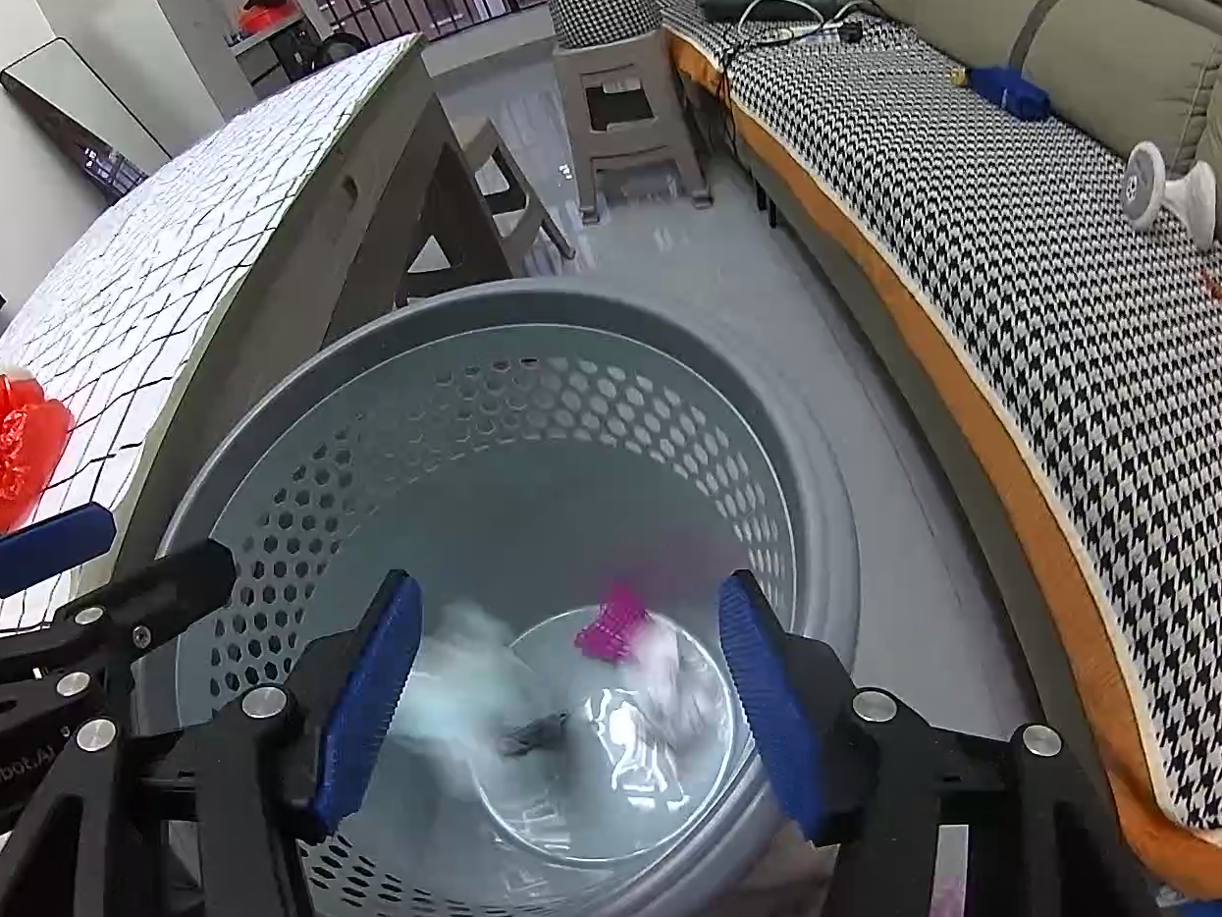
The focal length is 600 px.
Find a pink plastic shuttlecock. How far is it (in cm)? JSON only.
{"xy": [607, 637], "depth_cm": 39.2}
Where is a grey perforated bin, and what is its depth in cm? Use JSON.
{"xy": [525, 447], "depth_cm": 31.6}
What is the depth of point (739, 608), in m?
0.109
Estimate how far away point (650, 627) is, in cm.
38.2
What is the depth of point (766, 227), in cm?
141.1
